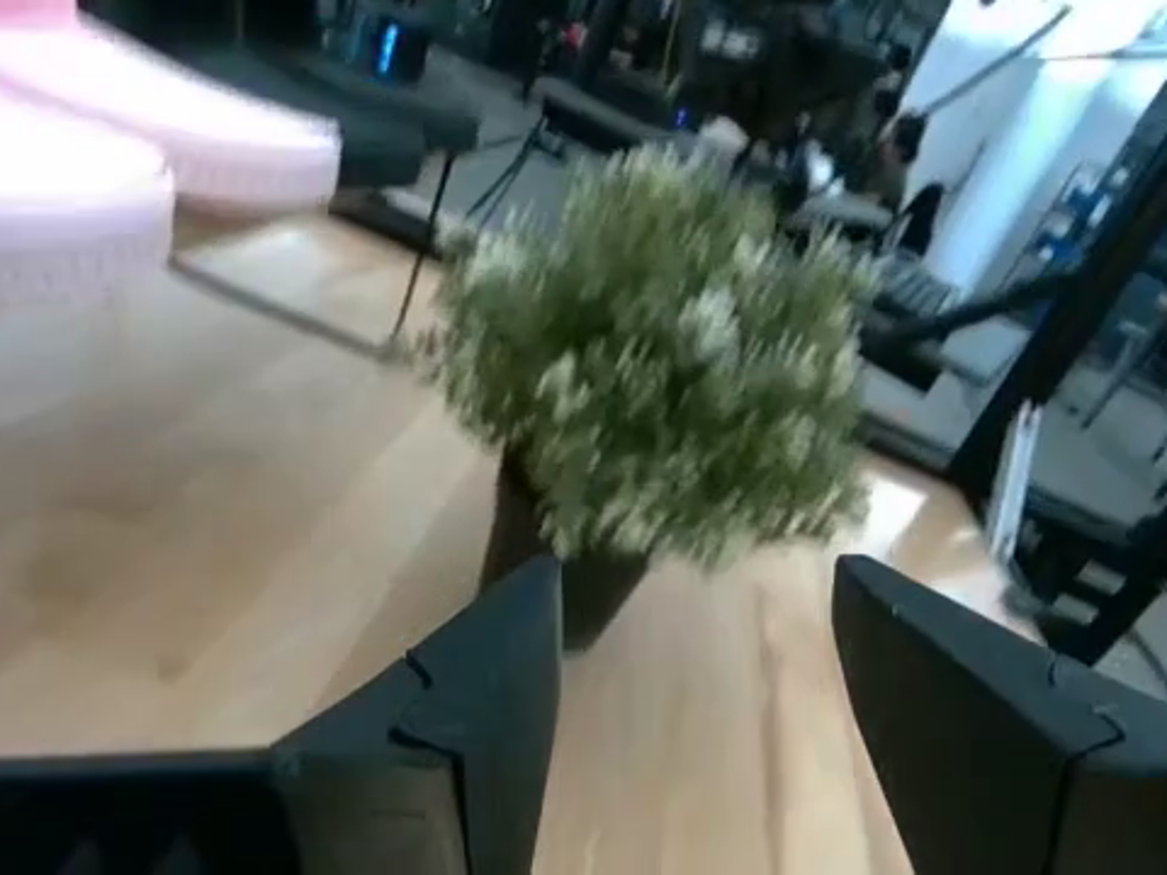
Answer up or down. In the frame, which way is the plant @ (x=638, y=351) from the pink slide @ (x=249, y=149)?

down

For the plant @ (x=638, y=351), the stationary target, which direction must the pink slide @ (x=249, y=149) be moved horizontally in the image?

right

Is the plant @ (x=638, y=351) too wide to go between the gripper's fingers at their full opening of 400 mm? Answer yes or no.

no

